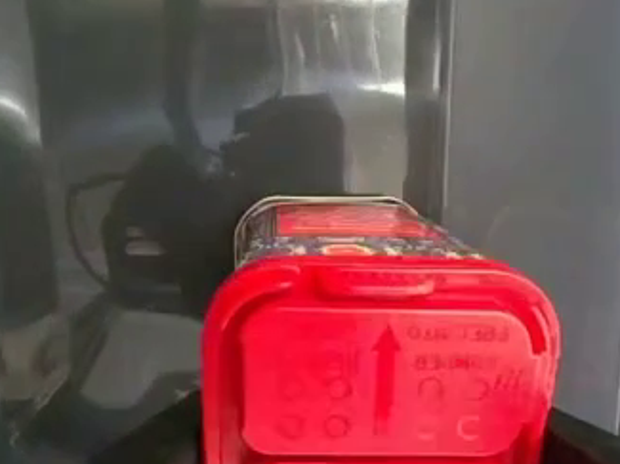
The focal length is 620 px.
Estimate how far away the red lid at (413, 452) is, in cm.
8.4
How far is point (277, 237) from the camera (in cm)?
10.1
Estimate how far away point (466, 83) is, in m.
0.15
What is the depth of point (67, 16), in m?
0.15
